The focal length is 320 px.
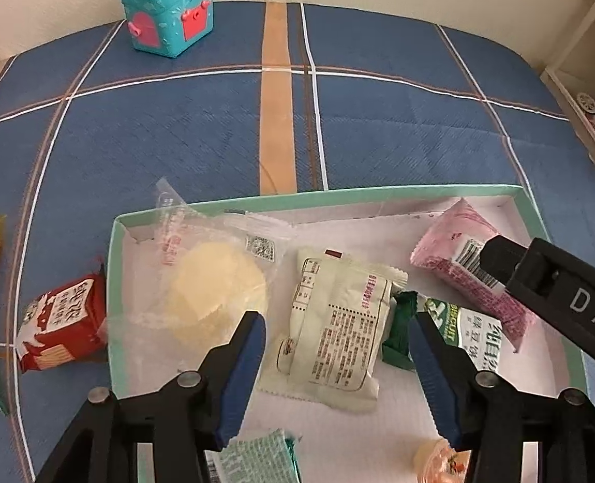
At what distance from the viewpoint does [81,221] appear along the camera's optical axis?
0.624ft

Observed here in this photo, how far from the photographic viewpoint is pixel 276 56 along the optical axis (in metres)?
0.270

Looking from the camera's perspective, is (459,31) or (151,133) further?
(459,31)

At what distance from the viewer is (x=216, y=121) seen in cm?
23.1

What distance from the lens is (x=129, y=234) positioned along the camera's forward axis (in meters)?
0.173

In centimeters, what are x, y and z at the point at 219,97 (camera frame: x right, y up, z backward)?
(-6.8, 11.9, -24.1)

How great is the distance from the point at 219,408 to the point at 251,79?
0.850 feet

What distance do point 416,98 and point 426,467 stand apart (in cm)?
29.6

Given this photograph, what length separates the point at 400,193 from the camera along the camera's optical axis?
0.194 meters

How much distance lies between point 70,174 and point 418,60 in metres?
0.364

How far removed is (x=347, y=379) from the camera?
0.155m

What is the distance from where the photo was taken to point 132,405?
0.070 m

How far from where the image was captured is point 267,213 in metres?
0.183

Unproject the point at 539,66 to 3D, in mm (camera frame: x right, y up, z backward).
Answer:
(445, 334, -399)

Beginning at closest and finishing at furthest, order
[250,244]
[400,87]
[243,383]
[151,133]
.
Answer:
[243,383], [250,244], [151,133], [400,87]

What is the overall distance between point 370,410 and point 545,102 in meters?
0.463

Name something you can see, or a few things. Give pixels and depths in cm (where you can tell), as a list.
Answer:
- cream packet [336, 332]: 16.1 cm
- clear-wrapped round cake [214, 285]
- red packet [64, 321]
- blue cloth [170, 151]: 21.8 cm
- tray [116, 296]: 15.3 cm

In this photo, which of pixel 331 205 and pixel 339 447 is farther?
pixel 331 205
